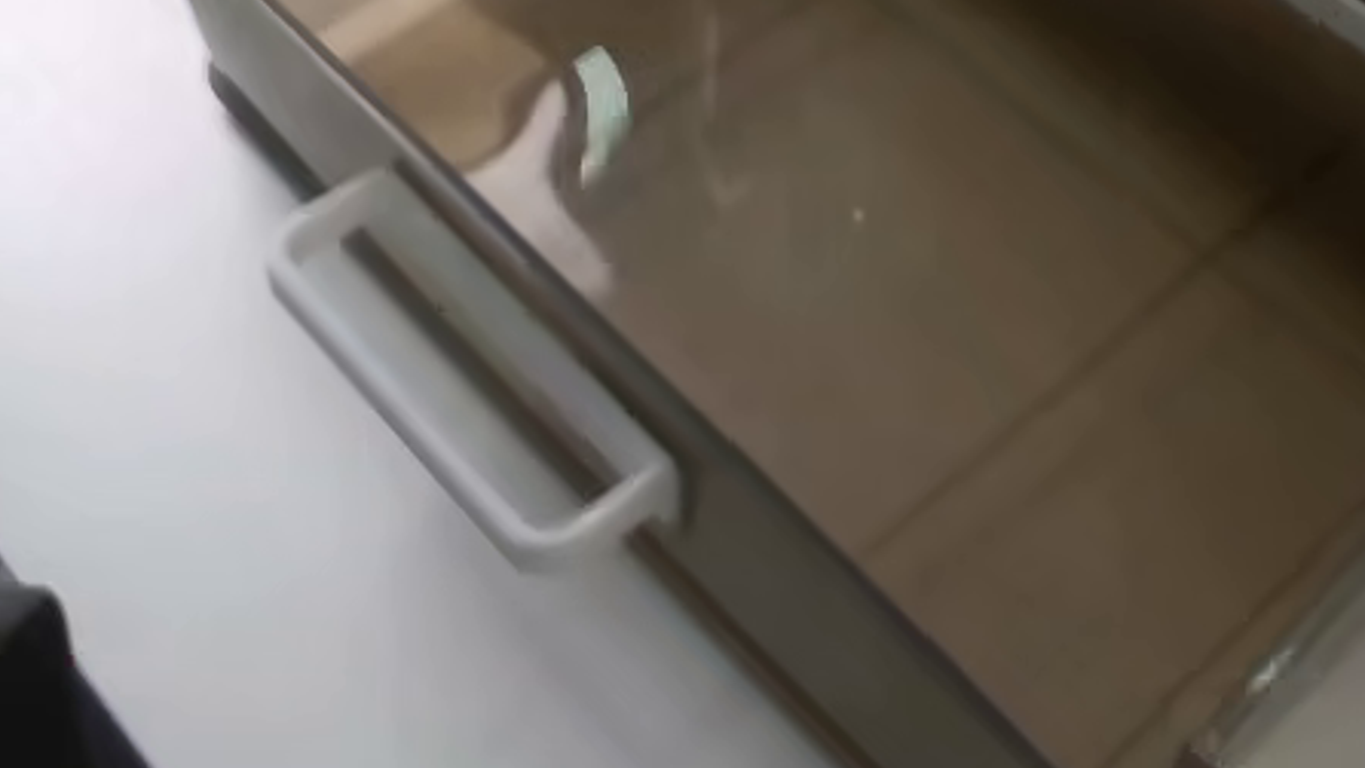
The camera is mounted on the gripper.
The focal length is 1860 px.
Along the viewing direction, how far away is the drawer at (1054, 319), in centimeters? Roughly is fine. 45 cm
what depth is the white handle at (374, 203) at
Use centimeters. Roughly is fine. 41 cm
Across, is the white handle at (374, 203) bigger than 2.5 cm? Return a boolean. true
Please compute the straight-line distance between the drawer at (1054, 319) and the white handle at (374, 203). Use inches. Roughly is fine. 6 in
